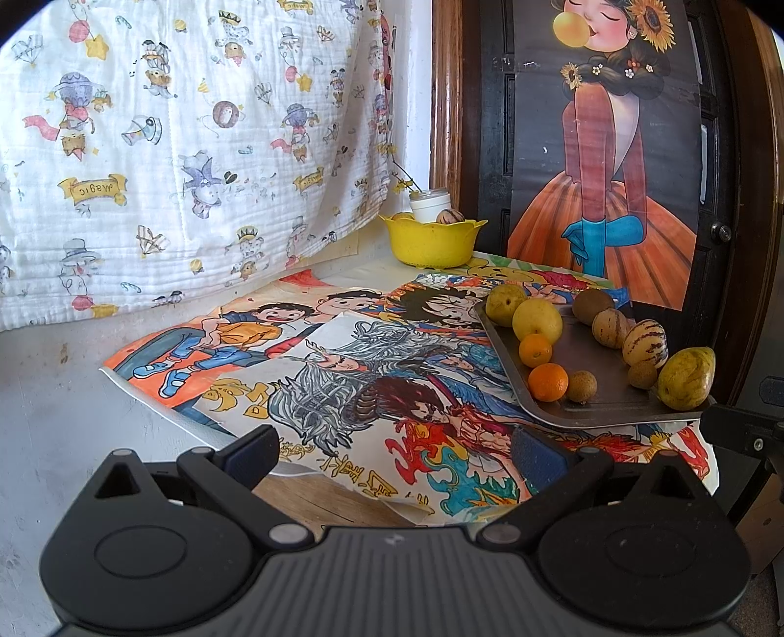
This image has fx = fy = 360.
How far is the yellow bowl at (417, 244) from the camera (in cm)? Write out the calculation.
Physical span ≈ 16.7 cm
Edges: (390, 239), (474, 245)
Span in the image = √((474 − 390)² + (245 − 239)²) = 84 px
Distance = focal length × physical span / span in the image = 360 × 16.7 / 84 = 71.6 cm
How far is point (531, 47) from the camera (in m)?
0.747
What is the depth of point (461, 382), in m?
0.285
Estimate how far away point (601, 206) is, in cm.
86.0
